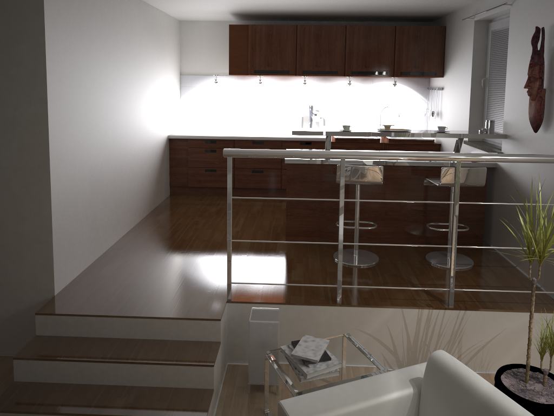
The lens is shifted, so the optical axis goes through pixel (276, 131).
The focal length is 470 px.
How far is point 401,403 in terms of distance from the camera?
6.90 ft

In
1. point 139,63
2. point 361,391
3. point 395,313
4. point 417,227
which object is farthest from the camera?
point 139,63

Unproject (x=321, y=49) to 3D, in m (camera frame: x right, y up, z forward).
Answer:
(0.56, 1.05, 5.97)

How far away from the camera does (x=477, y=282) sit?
3.61 m

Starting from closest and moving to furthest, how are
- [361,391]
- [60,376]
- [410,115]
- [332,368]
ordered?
[361,391] < [332,368] < [60,376] < [410,115]

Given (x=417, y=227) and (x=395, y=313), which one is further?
(x=417, y=227)

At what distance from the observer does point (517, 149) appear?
3937 mm

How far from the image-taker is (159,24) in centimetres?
569

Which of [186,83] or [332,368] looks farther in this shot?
[186,83]

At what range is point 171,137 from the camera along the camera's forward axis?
6.14 metres

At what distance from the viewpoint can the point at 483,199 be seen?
4.38 meters

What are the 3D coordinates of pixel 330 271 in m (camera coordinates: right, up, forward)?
(0.43, -1.11, 3.78)

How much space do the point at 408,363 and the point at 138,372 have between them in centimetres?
178

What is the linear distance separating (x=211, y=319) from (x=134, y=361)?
50 centimetres

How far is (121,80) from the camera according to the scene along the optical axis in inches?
176

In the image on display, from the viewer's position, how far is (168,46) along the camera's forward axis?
6095 mm

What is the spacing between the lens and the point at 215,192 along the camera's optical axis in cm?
625

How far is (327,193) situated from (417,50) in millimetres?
2526

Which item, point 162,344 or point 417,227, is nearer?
point 162,344

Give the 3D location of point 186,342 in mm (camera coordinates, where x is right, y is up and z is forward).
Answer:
(-572, -1332, 3009)

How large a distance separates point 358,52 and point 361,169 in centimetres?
255

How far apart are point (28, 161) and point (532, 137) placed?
371 centimetres

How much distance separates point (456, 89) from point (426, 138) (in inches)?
40.7
